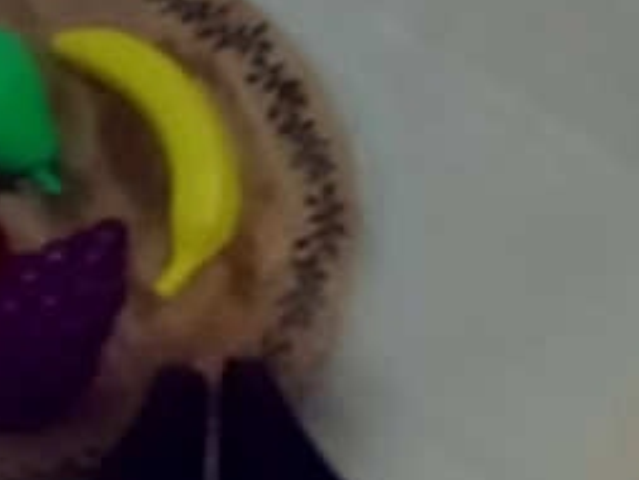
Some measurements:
From the lens, the spot at pixel (271, 145) is about 0.472 metres away.
The distance from the camera to the spot at pixel (162, 114) is 0.462 metres.
The estimated depth of the spot at pixel (556, 13) from the camera is 0.524 metres.
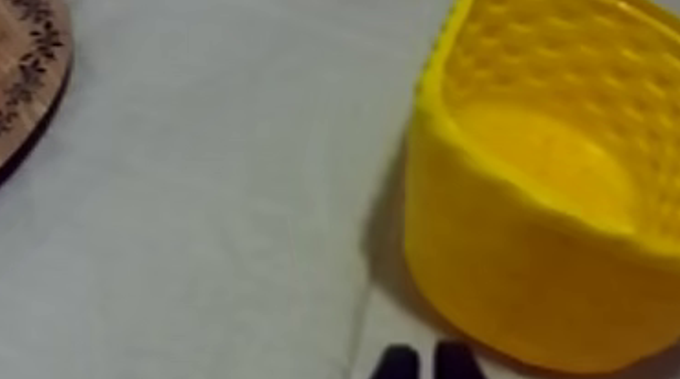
From the lens, the spot at pixel (574, 189) is about 0.406 metres away.
The distance from the camera to the spot at pixel (558, 275) is 0.254 metres.
The estimated depth of the spot at pixel (558, 44) from the camera is 0.414 metres.
